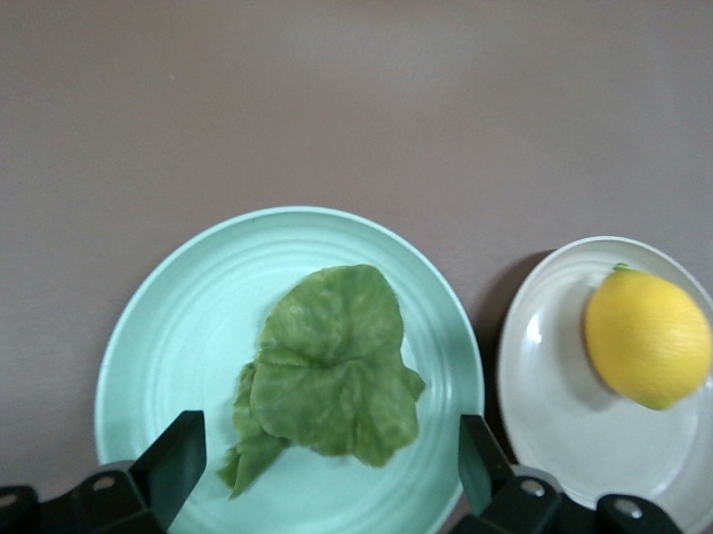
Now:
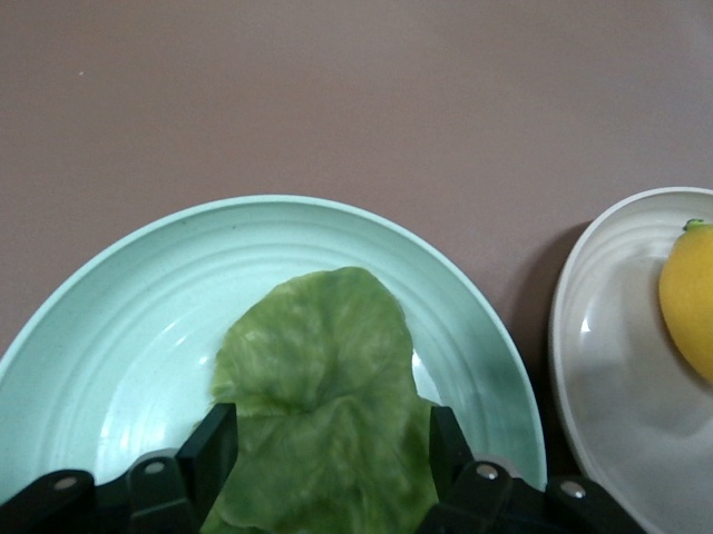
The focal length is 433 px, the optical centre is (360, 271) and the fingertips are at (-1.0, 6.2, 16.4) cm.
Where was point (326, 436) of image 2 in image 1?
[339, 385]
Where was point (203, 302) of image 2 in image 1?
[256, 277]
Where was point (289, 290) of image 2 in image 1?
[320, 278]
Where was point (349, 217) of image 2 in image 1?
[370, 230]
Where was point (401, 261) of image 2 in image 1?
[403, 266]
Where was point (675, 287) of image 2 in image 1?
[596, 312]
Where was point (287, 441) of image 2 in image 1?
[313, 385]
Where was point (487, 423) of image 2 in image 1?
[447, 387]
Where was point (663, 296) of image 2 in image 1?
[588, 316]
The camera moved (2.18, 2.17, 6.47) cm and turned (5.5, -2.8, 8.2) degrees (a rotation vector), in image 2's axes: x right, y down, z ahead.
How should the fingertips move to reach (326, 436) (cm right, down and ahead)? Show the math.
Match in image 1: (339, 385)
Lens distortion: small
Without the rotation = (339, 385) rotated by (-5.5, 2.8, -8.2) degrees = (380, 431)
Shift in x = 380 - 326 = 54 px
Pixels from centre = 380 - 360 = 20 px
Depth = (focal length * move right - pixels from centre * move ahead) / shift = (433 * 2.18 - 20 * 6.47) / 54 = (943.94 - 129.4) / 54 = 814.54 / 54 = 15.1 cm
Right of the camera = (x - centre x) * depth / focal length = (326 - 360) * 15.1 / 433 = -1.2 cm
Down from the camera = (y - centre y) * depth / focal length = (436 - 271) * 15.1 / 433 = 5.8 cm
From the fingertips = (right, down, depth) - fingertips = (-1.2, 5.8, 15.1) - (-1.0, 6.2, 16.4) = (-0.2, -0.4, -1.3) cm
Between the fingers? yes
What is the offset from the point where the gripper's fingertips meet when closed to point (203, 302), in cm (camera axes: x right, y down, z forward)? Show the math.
Match in image 1: (256, 277)
Lens distortion: small
Without the rotation = (256, 277) rotated by (-5.5, 2.8, -8.2) degrees = (282, 332)
Shift in x = 282 - 203 = 79 px
Pixels from centre = 282 - 360 = -78 px
Depth = (focal length * move right - pixels from centre * move ahead) / shift = (433 * 2.18 - (-78) * 6.47) / 79 = (943.94 - (-504.66)) / 79 = 1448.6 / 79 = 18.3 cm
Right of the camera = (x - centre x) * depth / focal length = (203 - 360) * 18.3 / 433 = -6.6 cm
Down from the camera = (y - centre y) * depth / focal length = (302 - 271) * 18.3 / 433 = 1.3 cm
From the fingertips = (right, down, depth) - fingertips = (-6.6, 1.3, 18.3) - (-1.0, 6.2, 16.4) = (-5.6, -4.9, 1.9) cm
Between the fingers? no
